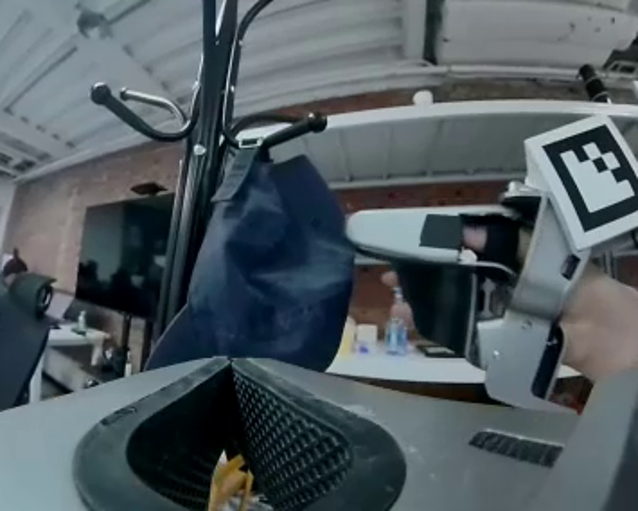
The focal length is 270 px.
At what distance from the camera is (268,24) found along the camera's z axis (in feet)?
4.57

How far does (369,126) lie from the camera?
1.00 metres

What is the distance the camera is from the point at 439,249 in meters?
0.17

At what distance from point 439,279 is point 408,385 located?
1.37 meters

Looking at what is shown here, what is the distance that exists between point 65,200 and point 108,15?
2061 millimetres

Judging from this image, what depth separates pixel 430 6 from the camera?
4.111 ft

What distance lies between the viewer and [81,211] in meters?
1.95

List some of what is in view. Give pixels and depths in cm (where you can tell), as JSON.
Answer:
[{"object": "rack", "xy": [205, 36], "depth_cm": 21.2}, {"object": "cap", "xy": [265, 254]}]

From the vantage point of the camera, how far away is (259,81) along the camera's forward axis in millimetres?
1901

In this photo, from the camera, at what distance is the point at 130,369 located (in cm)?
120.4

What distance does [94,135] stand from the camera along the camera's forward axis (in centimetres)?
219.1

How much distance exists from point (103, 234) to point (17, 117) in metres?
2.27

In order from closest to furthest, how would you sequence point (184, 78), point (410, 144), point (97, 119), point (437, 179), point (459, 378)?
point (459, 378), point (410, 144), point (437, 179), point (184, 78), point (97, 119)

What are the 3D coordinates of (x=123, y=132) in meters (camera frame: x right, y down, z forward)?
(-1.911, -1.263, 2.075)

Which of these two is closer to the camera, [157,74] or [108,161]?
[157,74]

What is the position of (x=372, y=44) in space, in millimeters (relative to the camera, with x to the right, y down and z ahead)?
(470, -1419, 1639)

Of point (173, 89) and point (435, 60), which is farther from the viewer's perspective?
point (173, 89)

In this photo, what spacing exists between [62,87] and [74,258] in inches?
65.96
